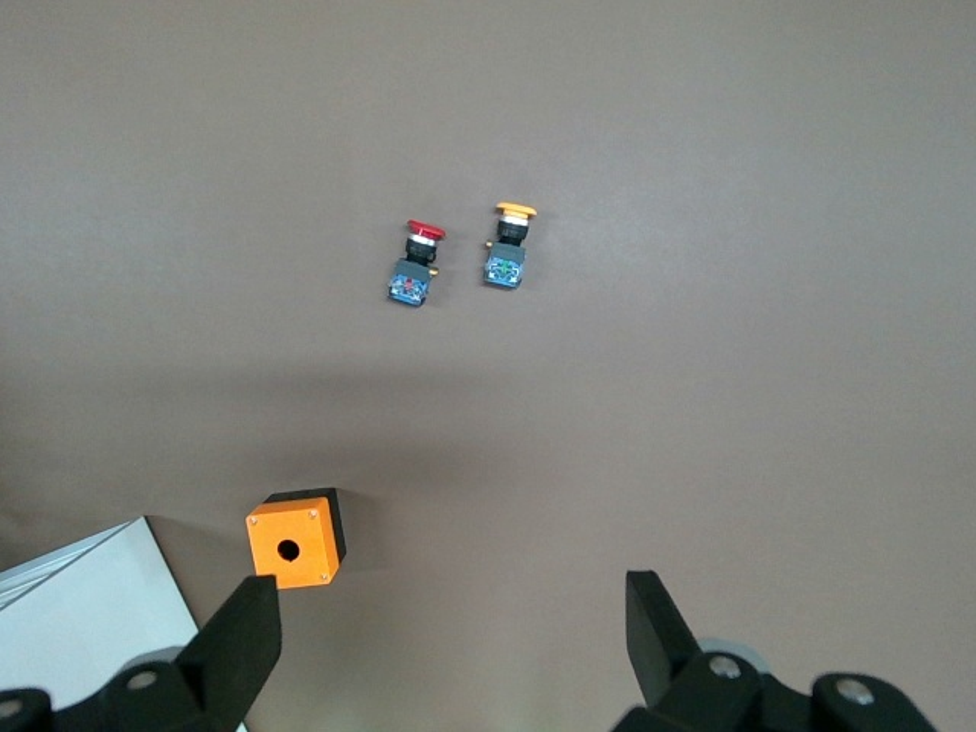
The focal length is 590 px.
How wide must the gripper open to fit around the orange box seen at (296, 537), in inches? I'd estimate 3.4 inches.
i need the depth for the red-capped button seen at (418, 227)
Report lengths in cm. The depth is 55.9 centimetres.
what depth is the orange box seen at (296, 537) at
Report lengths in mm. Depth: 567 millimetres.
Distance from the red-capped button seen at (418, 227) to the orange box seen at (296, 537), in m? About 0.319 metres, straight-line.
